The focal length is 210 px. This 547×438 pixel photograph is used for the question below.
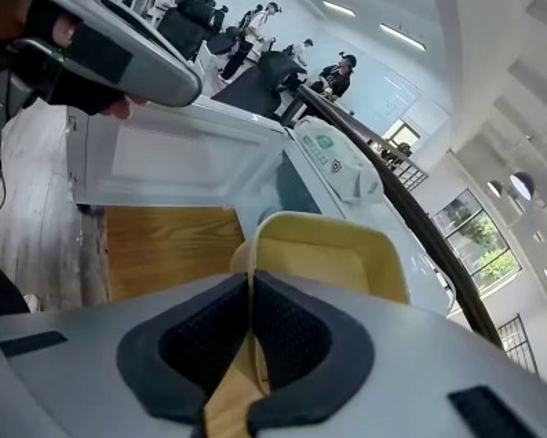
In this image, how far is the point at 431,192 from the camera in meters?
4.911

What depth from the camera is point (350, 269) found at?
19.0cm

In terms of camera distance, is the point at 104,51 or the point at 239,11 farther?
the point at 239,11

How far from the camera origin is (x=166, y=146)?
288mm

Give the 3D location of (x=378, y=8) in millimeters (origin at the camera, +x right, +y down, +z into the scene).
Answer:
(2591, -4534, 3019)

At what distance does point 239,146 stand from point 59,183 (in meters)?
1.283

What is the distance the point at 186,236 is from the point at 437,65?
557.2 centimetres

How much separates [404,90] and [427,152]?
1571mm

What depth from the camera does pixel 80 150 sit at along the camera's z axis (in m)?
0.213

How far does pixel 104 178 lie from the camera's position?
27.8 centimetres

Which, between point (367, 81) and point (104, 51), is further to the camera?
point (367, 81)

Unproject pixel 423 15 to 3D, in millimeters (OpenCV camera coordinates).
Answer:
(3176, -3724, 2448)

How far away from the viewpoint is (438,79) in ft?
10.836

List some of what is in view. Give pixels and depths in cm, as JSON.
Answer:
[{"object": "container", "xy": [331, 248], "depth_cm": 18.4}]

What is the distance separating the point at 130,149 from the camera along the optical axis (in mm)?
260

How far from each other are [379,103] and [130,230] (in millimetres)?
5645

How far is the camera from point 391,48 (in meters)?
3.534
